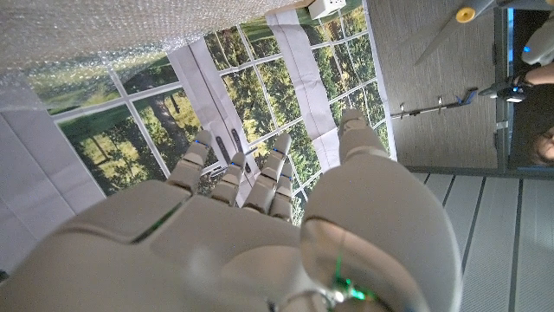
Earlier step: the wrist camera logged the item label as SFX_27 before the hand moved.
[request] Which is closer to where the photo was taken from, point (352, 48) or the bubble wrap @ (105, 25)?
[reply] Closer: the bubble wrap @ (105, 25)
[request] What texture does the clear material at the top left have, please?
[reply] Small raised bubbles
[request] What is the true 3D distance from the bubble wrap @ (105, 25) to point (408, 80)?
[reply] About 81.4 inches apart.
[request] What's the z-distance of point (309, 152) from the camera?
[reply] Looks like 27.1 inches.
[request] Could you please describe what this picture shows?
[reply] A pale robotic hand reaches toward a surface showing white-framed windows with green trees, with bubble wrap along the top and a person's arm at the right.
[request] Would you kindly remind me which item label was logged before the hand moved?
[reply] SFX_27
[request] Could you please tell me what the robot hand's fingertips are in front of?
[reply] The window scene with green trees
